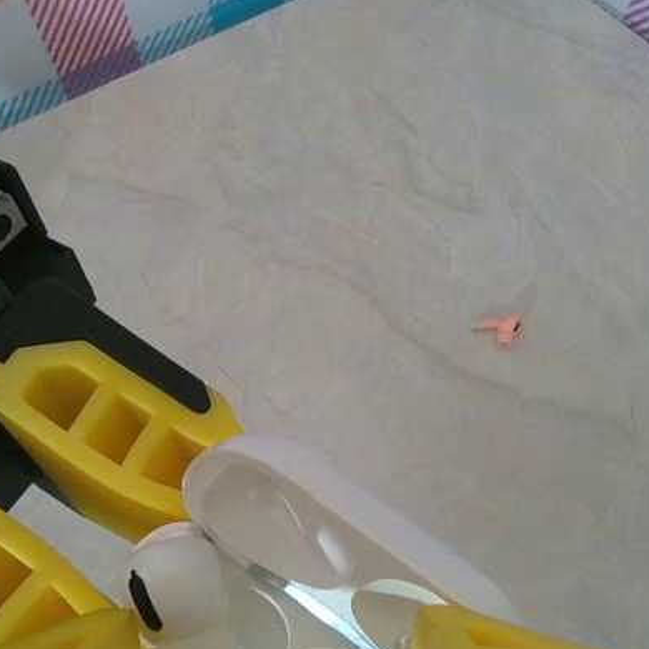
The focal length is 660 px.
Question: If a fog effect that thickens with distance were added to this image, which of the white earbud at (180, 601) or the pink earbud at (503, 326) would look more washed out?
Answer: The pink earbud.

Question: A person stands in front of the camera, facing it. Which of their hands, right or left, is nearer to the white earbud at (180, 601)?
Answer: Right.

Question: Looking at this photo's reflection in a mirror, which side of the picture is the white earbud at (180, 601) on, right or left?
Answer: Right.

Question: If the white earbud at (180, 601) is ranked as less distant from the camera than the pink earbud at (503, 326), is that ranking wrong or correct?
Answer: Correct.

